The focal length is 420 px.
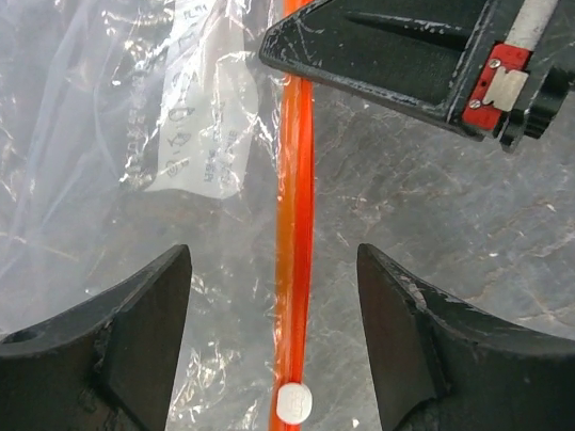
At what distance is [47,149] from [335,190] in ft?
0.734

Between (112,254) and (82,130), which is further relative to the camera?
(82,130)

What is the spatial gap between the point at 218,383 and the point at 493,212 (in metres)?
0.226

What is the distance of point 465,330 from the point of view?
0.078 m

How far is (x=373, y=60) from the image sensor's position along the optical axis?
0.434 ft

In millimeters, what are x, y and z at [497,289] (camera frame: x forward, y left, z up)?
(290, -145, -51)

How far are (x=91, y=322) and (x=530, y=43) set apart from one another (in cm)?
11.4

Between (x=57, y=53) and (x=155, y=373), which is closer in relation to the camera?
(x=155, y=373)

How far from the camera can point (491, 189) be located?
0.310 meters

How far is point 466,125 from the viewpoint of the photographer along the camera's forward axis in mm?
105

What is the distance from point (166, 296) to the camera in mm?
119

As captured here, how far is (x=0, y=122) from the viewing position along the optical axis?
0.321m

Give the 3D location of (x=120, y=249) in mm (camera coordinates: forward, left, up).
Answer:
(294, 119, -24)

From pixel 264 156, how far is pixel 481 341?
246mm

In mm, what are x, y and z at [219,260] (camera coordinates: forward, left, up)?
(293, 48, -32)

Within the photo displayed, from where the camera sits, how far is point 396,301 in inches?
4.06

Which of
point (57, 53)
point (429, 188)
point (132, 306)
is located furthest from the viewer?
point (57, 53)

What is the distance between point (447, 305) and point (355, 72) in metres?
0.081

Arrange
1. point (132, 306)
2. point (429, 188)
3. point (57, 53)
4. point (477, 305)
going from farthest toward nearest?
point (57, 53)
point (429, 188)
point (477, 305)
point (132, 306)

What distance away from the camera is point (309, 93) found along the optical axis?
0.527ft

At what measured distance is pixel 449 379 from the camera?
0.073 m

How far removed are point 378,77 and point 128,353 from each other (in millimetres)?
105
